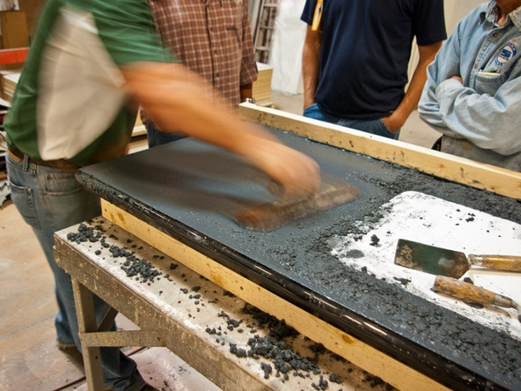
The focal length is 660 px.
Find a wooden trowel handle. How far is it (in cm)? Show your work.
Pixel: (470, 292)
Edge pixels: (434, 282), (516, 305)
Size in pixels = sqrt((516 - 434)^2 + (305 - 282)^2) = 85 px
True size: about 19.5 cm
Depth = focal length * true size / size in pixels = 660 * 19.5 / 85 = 151.4 cm
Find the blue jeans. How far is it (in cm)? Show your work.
Pixel: (352, 123)
Edge pixels: (304, 110), (399, 135)
Size in pixels = sqrt((399 - 304)^2 + (135 - 110)^2) = 98 px
True size: about 42.2 cm
Depth = focal length * true size / size in pixels = 660 * 42.2 / 98 = 284.2 cm
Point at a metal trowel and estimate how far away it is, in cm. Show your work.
Pixel: (297, 207)
Edge pixels: (238, 224), (356, 188)
Size in pixels = sqrt((356 - 238)^2 + (224 - 188)^2) = 123 px
True size: about 33.4 cm
Depth = focal length * true size / size in pixels = 660 * 33.4 / 123 = 179.2 cm
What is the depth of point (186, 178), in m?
1.968
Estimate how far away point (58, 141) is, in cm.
192.0
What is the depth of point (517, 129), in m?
2.059
